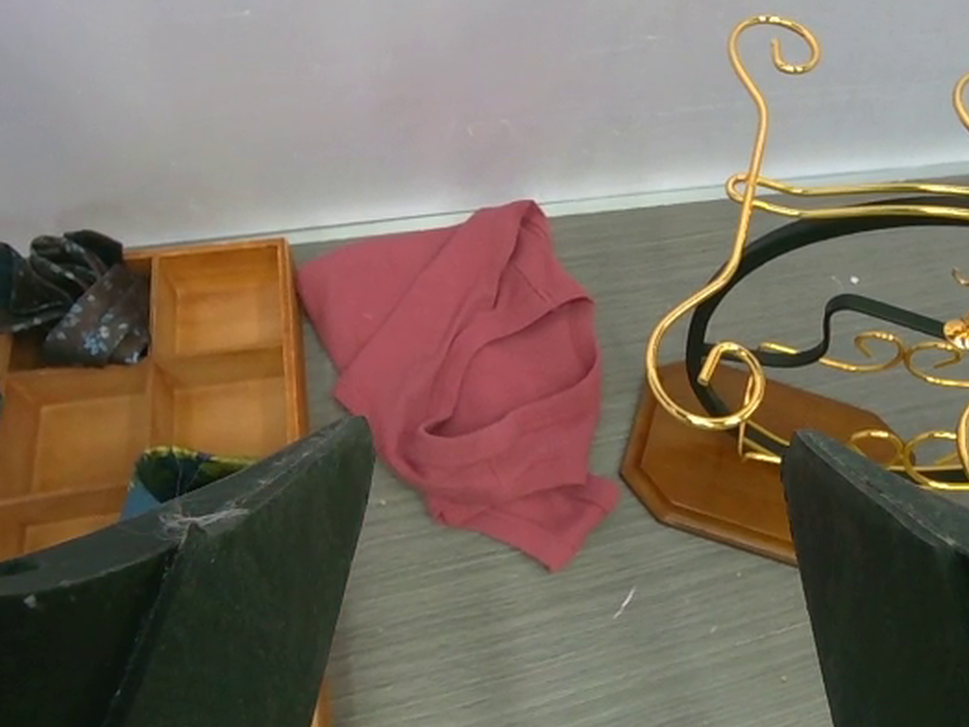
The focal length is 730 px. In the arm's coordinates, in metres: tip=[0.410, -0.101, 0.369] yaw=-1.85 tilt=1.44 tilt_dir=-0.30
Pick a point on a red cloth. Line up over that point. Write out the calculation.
Red cloth: pixel (457, 332)
Spot straight below the gripper: (505, 678)
Gap right in the image ~ -0.049 m
Gap up in the image ~ 0.225 m
Image right, in the arm's axes = (cos(yaw), sin(yaw)) = (cos(-1.85), sin(-1.85)) = (-0.276, -0.961)
Image up, in the arm's axes = (-sin(yaw), cos(yaw)) = (0.961, -0.276)
Move = gap right * image right + gap up * image up = -0.049 * (-0.276, -0.961) + 0.225 * (0.961, -0.276) = (0.230, -0.015) m
New position = tip + move = (0.410, -0.101) + (0.230, -0.015) = (0.640, -0.116) m
Distance to move = sqrt(0.230**2 + (-0.015)**2) = 0.230 m
Lined up before moving (within 0.02 m)? 0.230 >= 0.02, so no
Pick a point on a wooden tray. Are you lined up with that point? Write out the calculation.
Wooden tray: pixel (219, 385)
Spot straight below the gripper: (505, 678)
Gap right in the image ~ -0.212 m
Gap up in the image ~ 0.182 m
Image right, in the arm's axes = (cos(yaw), sin(yaw)) = (cos(-1.85), sin(-1.85)) = (-0.276, -0.961)
Image up, in the arm's axes = (-sin(yaw), cos(yaw)) = (0.961, -0.276)
Move = gap right * image right + gap up * image up = -0.212 * (-0.276, -0.961) + 0.182 * (0.961, -0.276) = (0.233, 0.153) m
New position = tip + move = (0.410, -0.101) + (0.233, 0.153) = (0.643, 0.052) m
Distance to move = sqrt(0.233**2 + 0.153**2) = 0.279 m
Lined up (within 0.02 m)? 0.279 >= 0.02, so no
